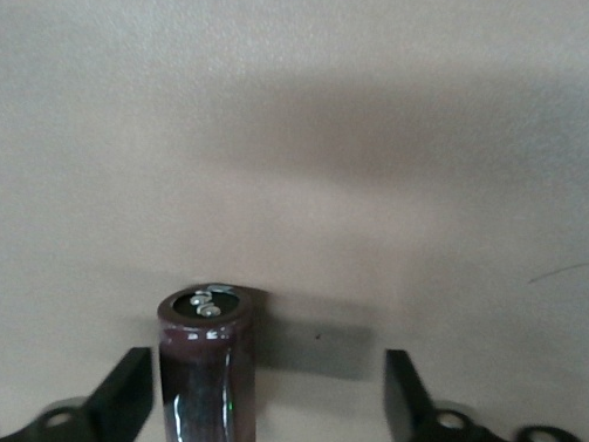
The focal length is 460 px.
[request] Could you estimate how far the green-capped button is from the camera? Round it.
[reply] There isn't a green-capped button in this view.
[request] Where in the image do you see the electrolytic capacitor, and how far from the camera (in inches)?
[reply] (209, 392), 5 inches
